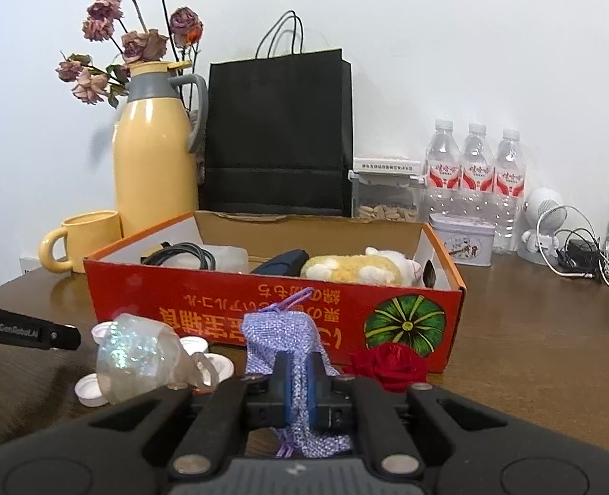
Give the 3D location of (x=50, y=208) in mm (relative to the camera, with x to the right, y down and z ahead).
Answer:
(-807, -141, 916)

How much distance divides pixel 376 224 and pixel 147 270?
0.939 feet

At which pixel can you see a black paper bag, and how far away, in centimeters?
[280,137], 56.5 centimeters

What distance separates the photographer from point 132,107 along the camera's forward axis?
1.552ft

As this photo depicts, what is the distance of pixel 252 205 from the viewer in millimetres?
604

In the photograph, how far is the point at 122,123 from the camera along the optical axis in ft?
1.57

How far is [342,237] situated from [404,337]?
23.4cm

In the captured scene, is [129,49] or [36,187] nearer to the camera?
[129,49]

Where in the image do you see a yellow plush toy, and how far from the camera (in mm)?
[359, 268], 311 mm

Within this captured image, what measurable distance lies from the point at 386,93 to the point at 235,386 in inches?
24.66

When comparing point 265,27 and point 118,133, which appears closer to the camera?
point 118,133

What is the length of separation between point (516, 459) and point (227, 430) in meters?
0.06

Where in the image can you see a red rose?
(390, 364)

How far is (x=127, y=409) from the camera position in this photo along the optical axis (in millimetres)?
70

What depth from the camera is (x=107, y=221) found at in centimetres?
45.8

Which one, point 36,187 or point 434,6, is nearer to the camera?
point 434,6

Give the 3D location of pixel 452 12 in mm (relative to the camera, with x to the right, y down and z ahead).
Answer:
(277, -449, 516)

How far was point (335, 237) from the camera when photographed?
46.2cm

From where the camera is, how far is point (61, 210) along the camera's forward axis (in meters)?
0.90

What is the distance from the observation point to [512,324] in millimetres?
318

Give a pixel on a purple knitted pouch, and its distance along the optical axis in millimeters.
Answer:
[285, 338], 145 millimeters
